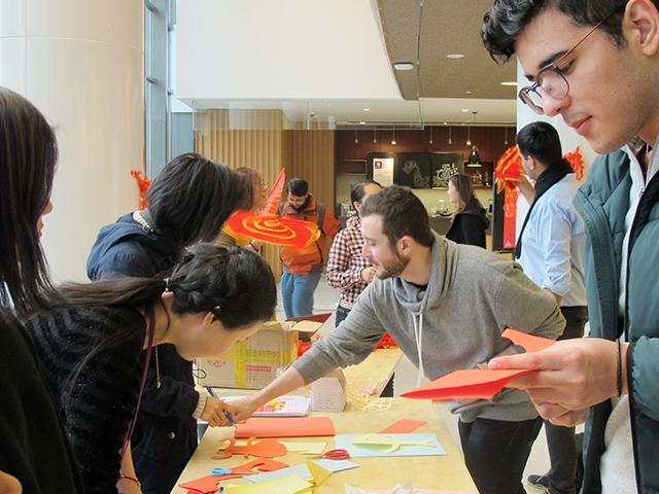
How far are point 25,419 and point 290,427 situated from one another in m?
1.46

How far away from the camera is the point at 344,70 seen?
9639 mm

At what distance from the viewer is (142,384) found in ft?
6.03

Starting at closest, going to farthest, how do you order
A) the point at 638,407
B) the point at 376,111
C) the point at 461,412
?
the point at 638,407
the point at 461,412
the point at 376,111

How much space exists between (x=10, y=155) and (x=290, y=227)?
2.88 metres

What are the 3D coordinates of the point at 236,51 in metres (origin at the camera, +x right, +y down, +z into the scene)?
(-1.25, -2.63, 9.69)

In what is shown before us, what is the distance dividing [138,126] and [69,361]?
313cm

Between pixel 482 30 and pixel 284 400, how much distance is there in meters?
1.90

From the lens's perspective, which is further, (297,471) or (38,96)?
(38,96)

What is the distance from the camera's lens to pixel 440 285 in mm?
2433

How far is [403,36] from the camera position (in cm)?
608

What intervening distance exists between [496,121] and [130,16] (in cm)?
1254

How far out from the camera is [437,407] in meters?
2.84

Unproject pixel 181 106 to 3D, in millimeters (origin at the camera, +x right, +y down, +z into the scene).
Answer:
(-2090, -1992, 10236)

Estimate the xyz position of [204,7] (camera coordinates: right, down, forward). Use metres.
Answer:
(-1.67, -3.20, 9.65)

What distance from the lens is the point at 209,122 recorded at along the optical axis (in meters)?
10.5

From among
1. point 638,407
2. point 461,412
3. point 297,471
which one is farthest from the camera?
point 461,412

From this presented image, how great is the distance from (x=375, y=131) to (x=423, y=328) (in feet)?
46.8

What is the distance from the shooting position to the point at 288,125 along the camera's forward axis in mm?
11033

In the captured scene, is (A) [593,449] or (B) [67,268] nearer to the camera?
(A) [593,449]

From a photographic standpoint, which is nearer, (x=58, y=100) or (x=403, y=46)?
(x=58, y=100)

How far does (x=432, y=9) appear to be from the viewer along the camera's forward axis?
5108 millimetres

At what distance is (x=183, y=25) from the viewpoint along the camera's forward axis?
966cm
